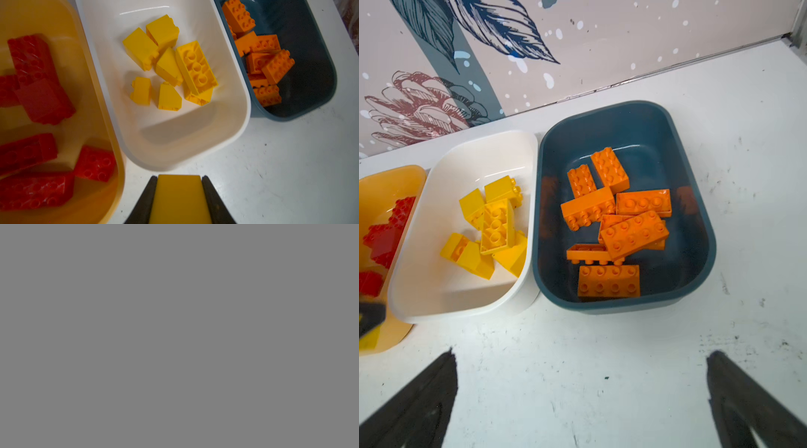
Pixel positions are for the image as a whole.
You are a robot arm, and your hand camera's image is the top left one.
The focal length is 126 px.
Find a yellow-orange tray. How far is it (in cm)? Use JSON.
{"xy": [106, 116], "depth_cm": 12.6}
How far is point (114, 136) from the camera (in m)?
0.125
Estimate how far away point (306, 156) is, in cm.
24.4
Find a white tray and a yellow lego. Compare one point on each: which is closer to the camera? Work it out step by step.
White tray: at (235, 101), depth ≈ 17.5 cm
Yellow lego: at (179, 198), depth ≈ 7.6 cm
Depths: 7.6 < 17.5
Closer to the camera: yellow lego
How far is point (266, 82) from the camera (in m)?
0.212
